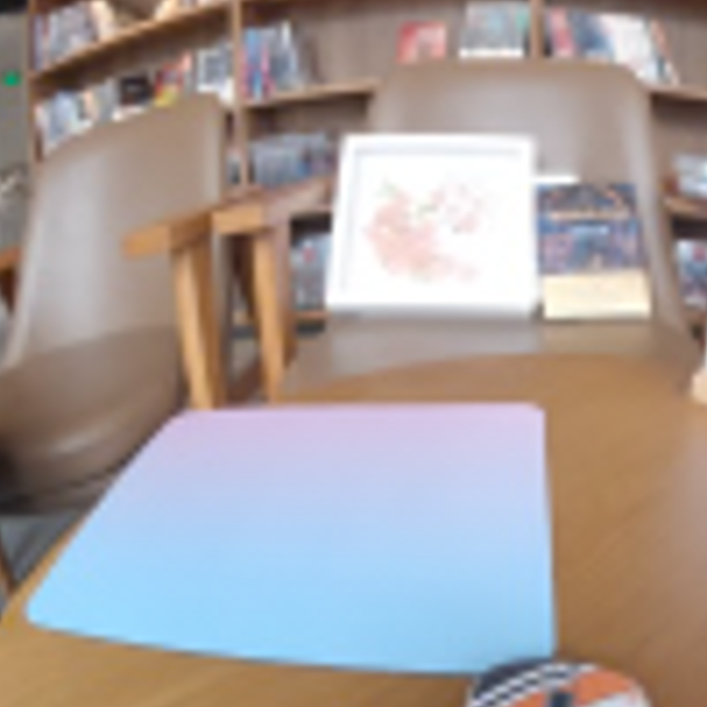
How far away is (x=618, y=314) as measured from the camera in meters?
0.788

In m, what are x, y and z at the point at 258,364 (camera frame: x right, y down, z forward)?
(-0.183, 0.014, 1.181)

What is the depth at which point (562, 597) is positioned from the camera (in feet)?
0.771

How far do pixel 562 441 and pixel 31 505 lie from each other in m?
0.647

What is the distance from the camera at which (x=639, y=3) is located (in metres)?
1.632

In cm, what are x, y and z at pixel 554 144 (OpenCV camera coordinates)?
(29.0, -34.3, 90.4)

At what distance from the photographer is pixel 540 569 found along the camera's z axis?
0.818 ft

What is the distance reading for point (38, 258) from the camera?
1.077m

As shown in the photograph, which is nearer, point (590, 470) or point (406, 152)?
point (590, 470)

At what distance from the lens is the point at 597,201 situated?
0.839 metres

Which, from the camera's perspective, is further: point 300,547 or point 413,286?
point 413,286

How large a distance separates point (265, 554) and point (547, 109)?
86.6 cm

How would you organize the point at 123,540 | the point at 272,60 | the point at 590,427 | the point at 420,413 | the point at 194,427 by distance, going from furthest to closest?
the point at 272,60 → the point at 194,427 → the point at 420,413 → the point at 590,427 → the point at 123,540

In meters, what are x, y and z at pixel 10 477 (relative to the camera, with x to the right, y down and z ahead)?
(-0.435, 0.115, 0.671)

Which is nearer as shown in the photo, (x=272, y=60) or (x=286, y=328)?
(x=286, y=328)

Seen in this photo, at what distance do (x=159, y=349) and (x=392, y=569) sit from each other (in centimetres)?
72.2

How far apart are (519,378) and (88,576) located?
30.9 centimetres

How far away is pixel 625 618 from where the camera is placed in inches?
8.58

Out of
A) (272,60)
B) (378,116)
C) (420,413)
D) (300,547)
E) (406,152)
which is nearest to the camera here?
(300,547)

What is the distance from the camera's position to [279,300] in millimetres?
810

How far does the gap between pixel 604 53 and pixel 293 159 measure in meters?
0.956

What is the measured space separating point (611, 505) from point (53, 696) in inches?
11.39

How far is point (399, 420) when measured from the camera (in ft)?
1.272
